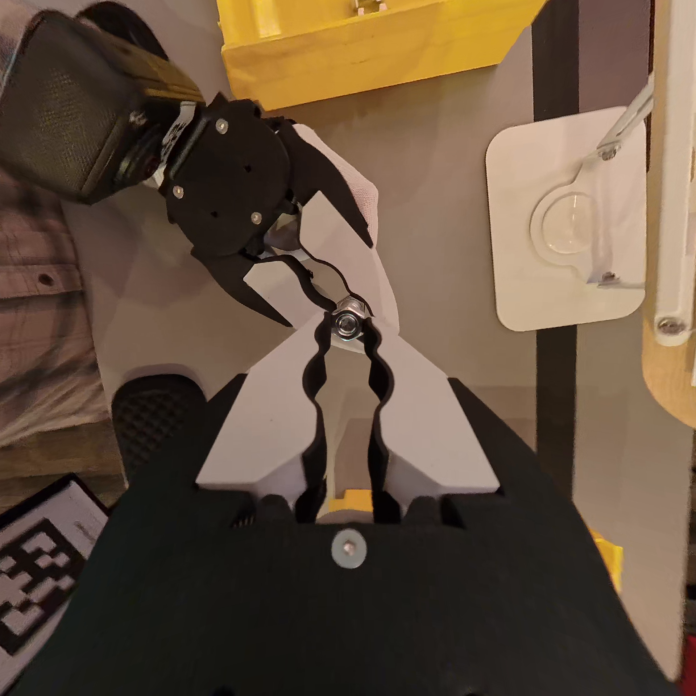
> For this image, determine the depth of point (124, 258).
0.373 meters
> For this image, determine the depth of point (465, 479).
0.065 meters
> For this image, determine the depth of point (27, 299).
0.303 meters
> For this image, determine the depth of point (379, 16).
0.230 meters
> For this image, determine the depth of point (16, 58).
0.069 meters
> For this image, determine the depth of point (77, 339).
0.363 meters
